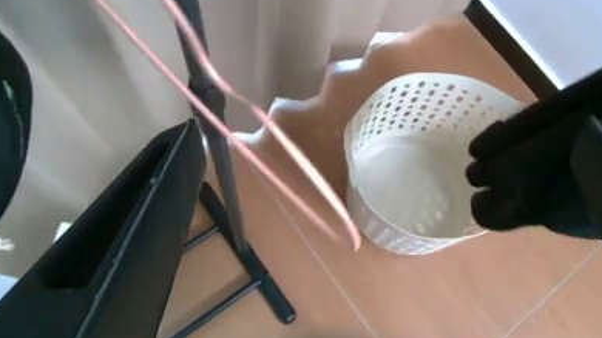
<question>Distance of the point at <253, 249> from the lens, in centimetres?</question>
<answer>about 122.3 centimetres</answer>
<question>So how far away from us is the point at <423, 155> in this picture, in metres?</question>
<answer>about 1.311 metres</answer>
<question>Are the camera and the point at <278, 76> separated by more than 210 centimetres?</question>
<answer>no</answer>
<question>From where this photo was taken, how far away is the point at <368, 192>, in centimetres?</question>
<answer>about 127.3 centimetres</answer>
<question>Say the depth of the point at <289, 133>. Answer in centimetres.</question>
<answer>about 134.0 centimetres</answer>
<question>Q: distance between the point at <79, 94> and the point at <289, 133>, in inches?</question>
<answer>about 25.1 inches</answer>
